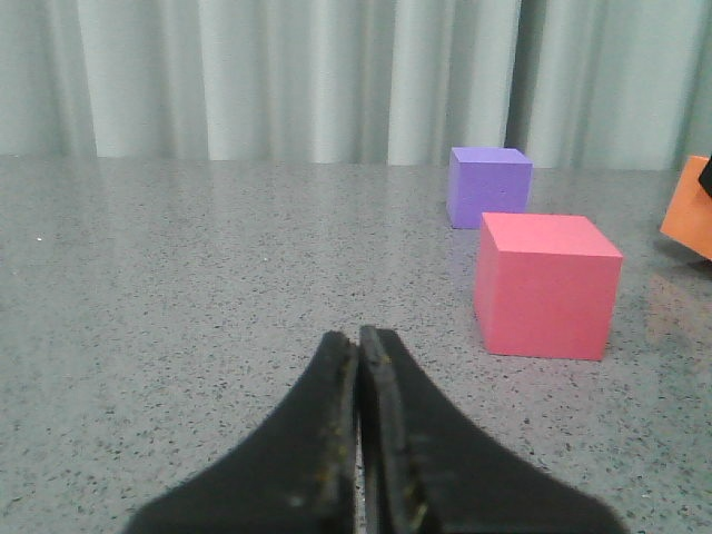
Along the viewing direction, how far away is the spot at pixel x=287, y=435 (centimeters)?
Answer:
~7.7 centimeters
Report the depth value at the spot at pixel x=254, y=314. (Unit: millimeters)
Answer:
~326 millimeters
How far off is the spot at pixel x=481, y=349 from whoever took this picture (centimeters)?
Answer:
~29.3 centimeters
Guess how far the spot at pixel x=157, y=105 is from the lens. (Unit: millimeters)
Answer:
~692 millimeters
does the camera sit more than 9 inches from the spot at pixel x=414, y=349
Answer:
yes
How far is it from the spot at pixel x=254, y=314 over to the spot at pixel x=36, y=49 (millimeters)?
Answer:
~549 millimeters
